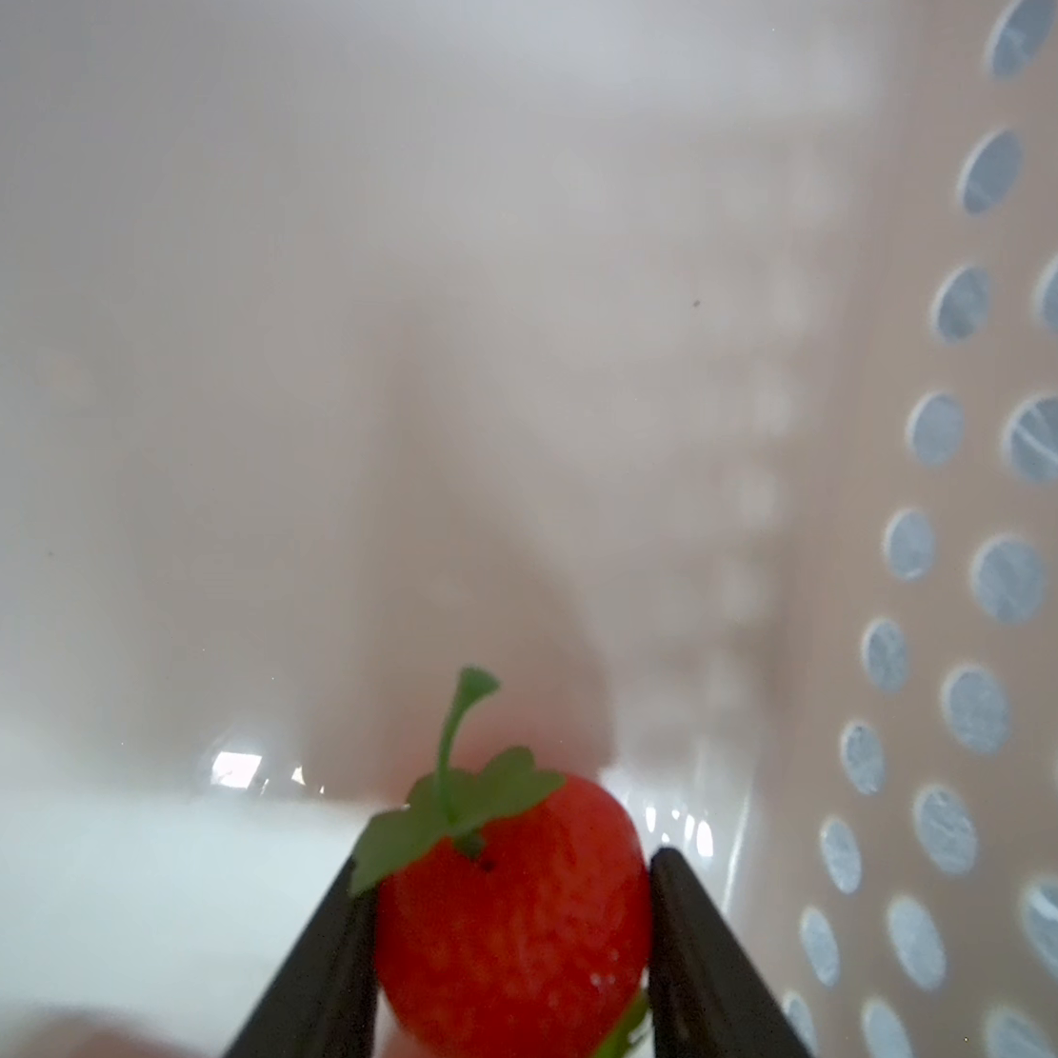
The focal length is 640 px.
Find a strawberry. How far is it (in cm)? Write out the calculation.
Position in the image: (503, 867)
Endpoints: (381, 814), (642, 974)
Size in pixels = sqrt((642 - 381)^2 + (974 - 814)^2) = 306 px
Real size ≈ 4.1 cm
Distance from the camera = focal length * real size / size in pixels = 640 * 4.1 / 306 = 8.6 cm
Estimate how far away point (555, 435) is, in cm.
10.0
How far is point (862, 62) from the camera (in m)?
0.09
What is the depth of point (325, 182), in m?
0.09
